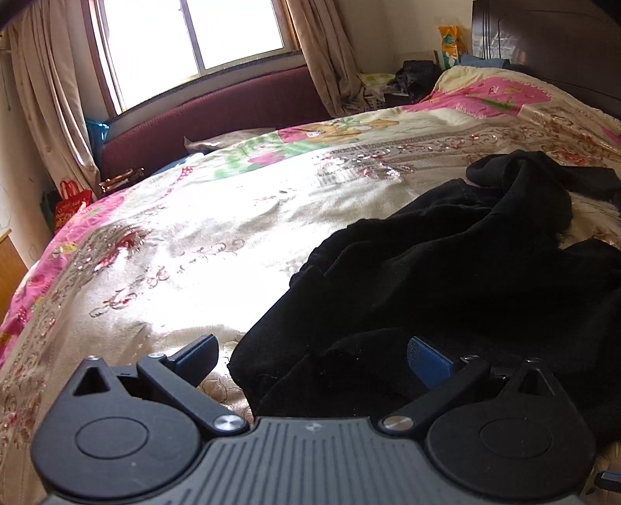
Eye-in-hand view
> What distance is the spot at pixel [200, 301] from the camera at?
26.2 cm
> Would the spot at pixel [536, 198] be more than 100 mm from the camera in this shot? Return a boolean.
true
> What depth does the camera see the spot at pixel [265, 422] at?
6.1 cm
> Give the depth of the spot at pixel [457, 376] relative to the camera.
7.9 cm
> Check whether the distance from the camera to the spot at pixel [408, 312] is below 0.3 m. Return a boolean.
true
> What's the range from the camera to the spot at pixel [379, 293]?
18.6 cm
